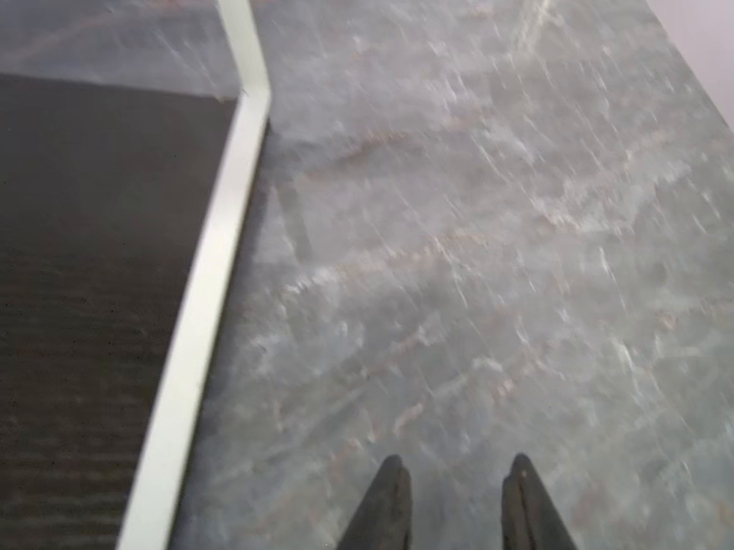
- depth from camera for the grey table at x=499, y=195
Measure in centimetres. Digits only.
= 20
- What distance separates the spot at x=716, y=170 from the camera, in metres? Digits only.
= 0.21
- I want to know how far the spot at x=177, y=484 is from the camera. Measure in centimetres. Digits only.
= 15
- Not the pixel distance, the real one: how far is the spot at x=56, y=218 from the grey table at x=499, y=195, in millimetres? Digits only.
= 181
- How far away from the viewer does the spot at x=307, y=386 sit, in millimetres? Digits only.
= 168
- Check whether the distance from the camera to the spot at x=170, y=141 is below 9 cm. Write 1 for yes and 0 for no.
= 0
